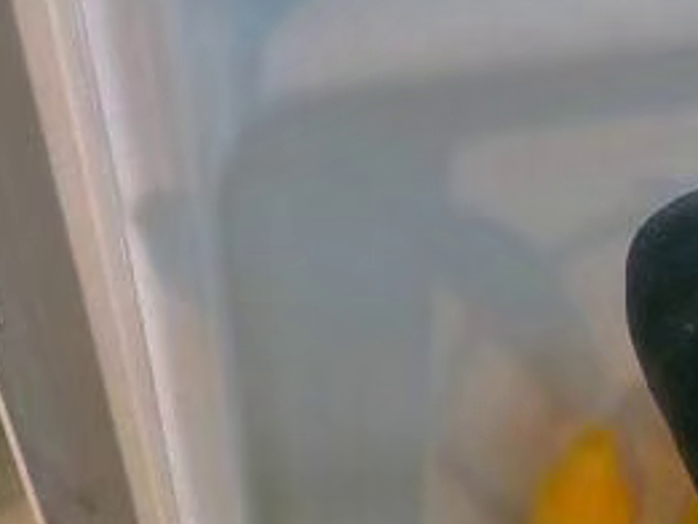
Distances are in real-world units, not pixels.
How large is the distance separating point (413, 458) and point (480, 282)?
7.0 centimetres

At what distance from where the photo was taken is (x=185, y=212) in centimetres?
15.9

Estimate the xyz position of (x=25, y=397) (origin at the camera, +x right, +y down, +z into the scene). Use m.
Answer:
(-0.085, 0.035, 0.284)

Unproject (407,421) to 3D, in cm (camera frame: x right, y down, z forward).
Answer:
(1.6, 4.4, 31.6)

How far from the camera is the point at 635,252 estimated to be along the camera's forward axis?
0.105 meters

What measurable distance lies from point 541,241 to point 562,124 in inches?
1.55

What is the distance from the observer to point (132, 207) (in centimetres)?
15.2

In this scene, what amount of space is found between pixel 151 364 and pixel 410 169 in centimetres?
9.3

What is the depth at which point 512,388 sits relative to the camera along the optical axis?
0.313 meters

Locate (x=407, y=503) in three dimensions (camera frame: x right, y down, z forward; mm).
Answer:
(17, 73, 341)

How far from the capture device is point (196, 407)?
0.618 feet

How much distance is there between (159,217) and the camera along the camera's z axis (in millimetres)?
156

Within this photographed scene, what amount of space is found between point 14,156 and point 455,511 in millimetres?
187

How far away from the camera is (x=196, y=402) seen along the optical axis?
0.187 metres

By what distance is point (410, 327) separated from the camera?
289mm

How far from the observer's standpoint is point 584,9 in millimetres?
218

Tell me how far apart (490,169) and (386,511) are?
0.436 feet
